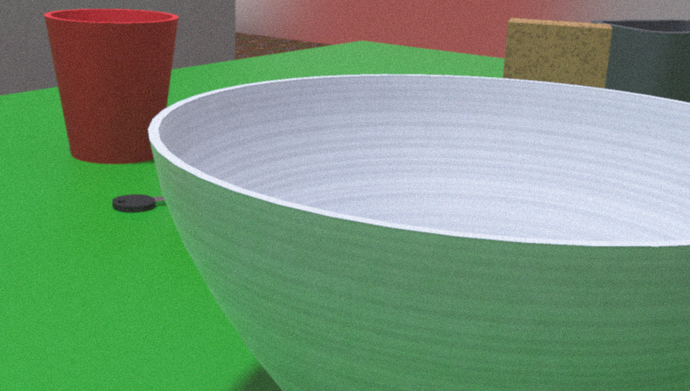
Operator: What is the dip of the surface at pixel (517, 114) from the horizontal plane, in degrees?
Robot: 77
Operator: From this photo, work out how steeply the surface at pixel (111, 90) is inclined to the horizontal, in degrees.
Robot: 82
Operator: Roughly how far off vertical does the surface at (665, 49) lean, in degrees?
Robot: 0
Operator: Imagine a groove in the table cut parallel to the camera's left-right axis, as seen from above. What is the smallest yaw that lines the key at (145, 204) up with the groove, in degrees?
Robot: 36
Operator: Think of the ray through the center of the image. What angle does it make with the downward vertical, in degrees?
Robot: 73
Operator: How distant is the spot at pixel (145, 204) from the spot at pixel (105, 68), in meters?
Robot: 0.09
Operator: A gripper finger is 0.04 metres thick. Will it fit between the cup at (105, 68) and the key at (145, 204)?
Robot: yes
